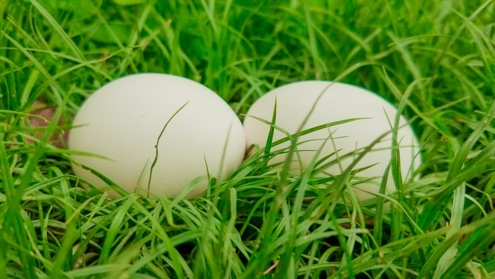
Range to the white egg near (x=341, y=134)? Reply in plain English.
Depth: 16.2 centimetres.
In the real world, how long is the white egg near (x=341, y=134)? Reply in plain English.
close to 5.6 centimetres
